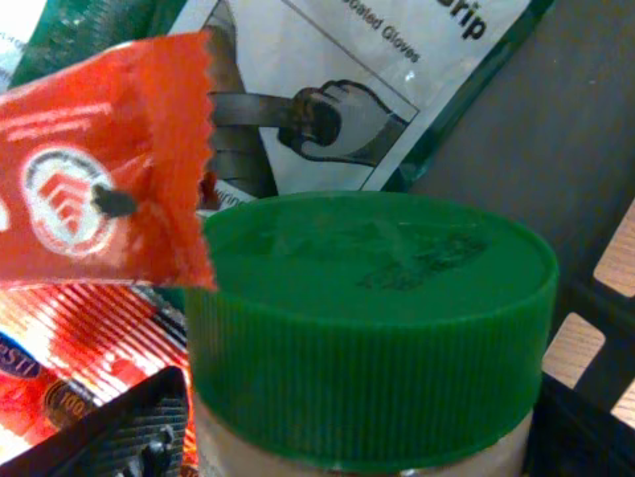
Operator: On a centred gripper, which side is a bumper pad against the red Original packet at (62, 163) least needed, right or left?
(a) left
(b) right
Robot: b
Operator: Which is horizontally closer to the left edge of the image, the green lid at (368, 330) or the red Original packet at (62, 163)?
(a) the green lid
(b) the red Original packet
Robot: b
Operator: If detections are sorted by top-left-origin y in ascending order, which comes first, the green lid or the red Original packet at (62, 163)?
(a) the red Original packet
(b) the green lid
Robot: a
